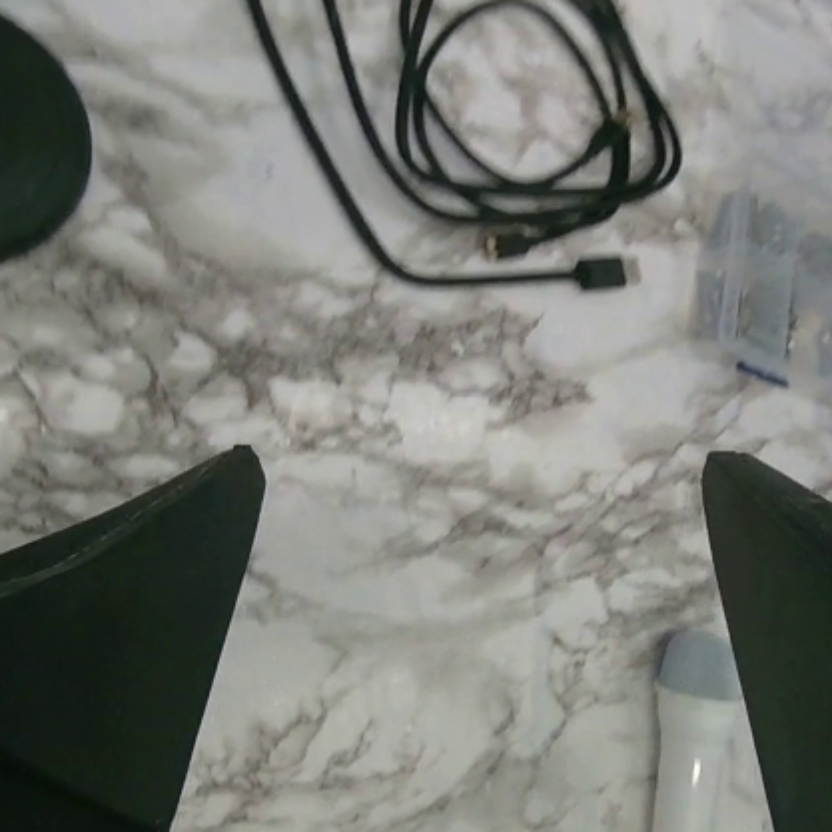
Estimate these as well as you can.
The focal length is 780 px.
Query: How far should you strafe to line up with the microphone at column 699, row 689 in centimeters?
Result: right 10.4
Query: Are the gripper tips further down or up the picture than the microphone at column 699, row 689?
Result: up
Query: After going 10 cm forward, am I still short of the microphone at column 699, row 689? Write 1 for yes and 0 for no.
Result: 0
